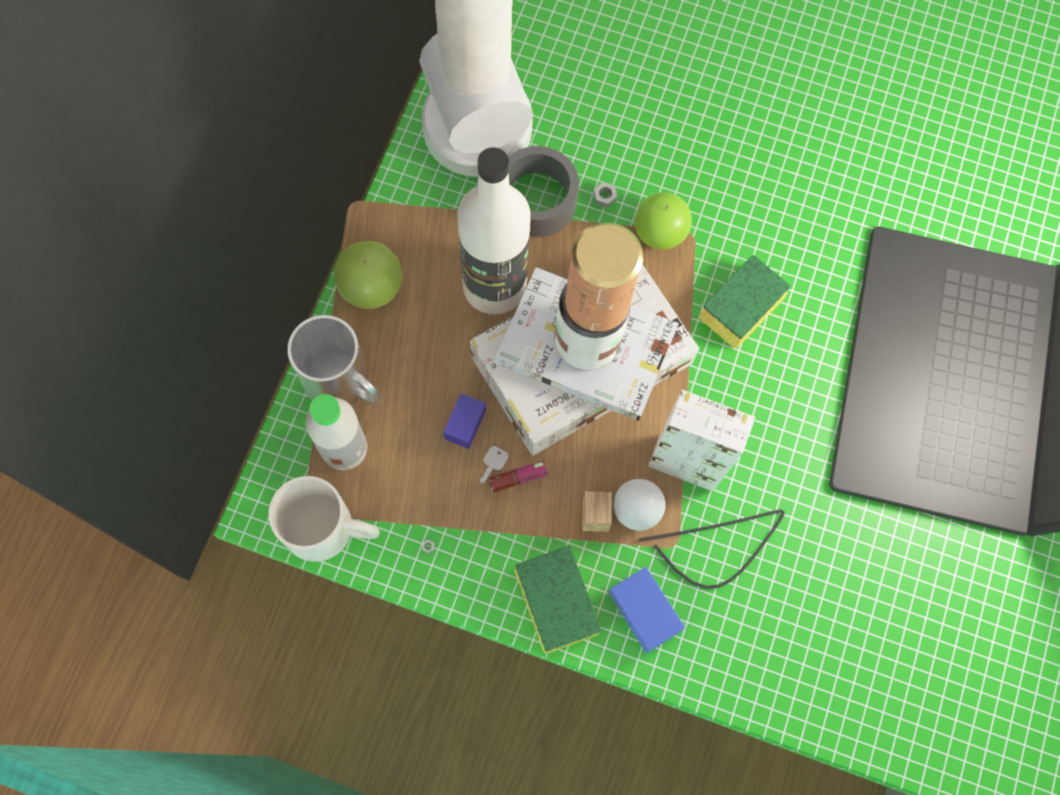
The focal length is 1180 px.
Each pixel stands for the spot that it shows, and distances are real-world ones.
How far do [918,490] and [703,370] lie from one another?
27.7cm

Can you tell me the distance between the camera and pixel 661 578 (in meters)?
1.31

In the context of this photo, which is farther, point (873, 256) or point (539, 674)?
point (539, 674)

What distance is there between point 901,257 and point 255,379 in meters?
1.22

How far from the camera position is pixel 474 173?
1438 mm

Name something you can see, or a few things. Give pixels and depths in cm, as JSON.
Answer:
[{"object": "laptop", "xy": [954, 385], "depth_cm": 137.0}, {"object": "key", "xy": [494, 461], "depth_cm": 133.9}]

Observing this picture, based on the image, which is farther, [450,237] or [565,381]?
[450,237]

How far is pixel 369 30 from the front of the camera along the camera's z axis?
2.12 metres

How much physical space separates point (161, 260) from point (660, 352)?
0.72 metres

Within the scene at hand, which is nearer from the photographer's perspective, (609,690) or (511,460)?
(511,460)

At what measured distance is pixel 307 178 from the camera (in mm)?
2070

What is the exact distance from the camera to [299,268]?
2199 mm

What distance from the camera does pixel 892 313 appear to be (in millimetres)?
1396

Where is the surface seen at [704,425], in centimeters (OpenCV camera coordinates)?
(17.5, 2.8, 118.1)

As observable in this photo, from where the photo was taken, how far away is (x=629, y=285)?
3.603ft

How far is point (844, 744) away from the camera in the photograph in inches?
49.58

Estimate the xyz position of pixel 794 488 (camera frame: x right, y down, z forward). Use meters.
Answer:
(0.301, 0.103, 1.342)

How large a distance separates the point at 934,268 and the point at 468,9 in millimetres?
641
